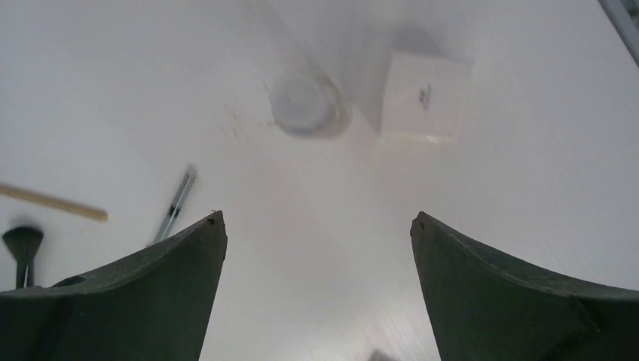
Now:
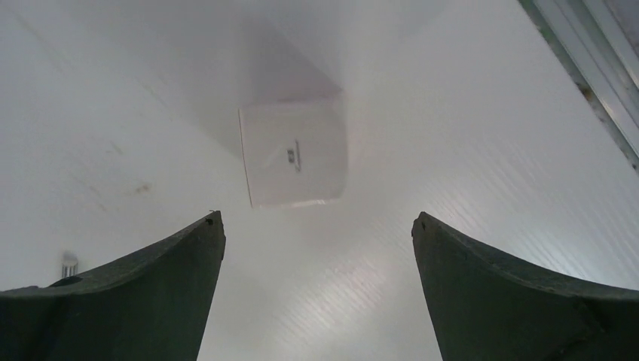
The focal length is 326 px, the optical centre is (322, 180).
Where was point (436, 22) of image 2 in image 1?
[545, 35]
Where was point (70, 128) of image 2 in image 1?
[237, 65]
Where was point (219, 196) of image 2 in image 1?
[334, 141]
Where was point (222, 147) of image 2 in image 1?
[349, 101]
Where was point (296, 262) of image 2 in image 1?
[381, 216]
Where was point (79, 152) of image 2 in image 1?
[236, 84]
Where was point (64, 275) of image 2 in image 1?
[181, 184]
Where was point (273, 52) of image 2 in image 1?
[411, 35]
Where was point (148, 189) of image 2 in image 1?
[278, 123]
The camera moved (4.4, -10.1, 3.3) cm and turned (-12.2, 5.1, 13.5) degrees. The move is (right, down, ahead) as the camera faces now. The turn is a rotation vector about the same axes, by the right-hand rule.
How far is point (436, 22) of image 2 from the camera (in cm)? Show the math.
In image 1: (545, 35)
Lens distortion: small
With the camera's turn undone = (545, 35) rotated by (12.2, -5.1, -13.5) degrees = (482, -99)
Parallax in y = -99 − 22 = -121 px
Pixels from centre = -99 − 180 = -279 px
Depth = (focal length × move down − pixels from centre × move ahead) ÷ parallax = (326 × (-10.1) − (-279) × 3.3) ÷ (-121) = (-3292.6 − (-920.7)) ÷ (-121) = -2371.9 ÷ (-121) = 19.6 cm
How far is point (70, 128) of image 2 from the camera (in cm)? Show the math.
In image 1: (237, 65)
Lens distortion: small
With the camera's turn undone = (237, 65) rotated by (12.2, -5.1, -13.5) degrees = (158, 5)
Parallax in y = 5 − 128 = -123 px
Pixels from centre = 5 − 180 = -175 px
Depth = (focal length × move down − pixels from centre × move ahead) ÷ parallax = (326 × (-10.1) − (-175) × 3.3) ÷ (-123) = (-3292.6 − (-577.5)) ÷ (-123) = -2715.1 ÷ (-123) = 22.1 cm
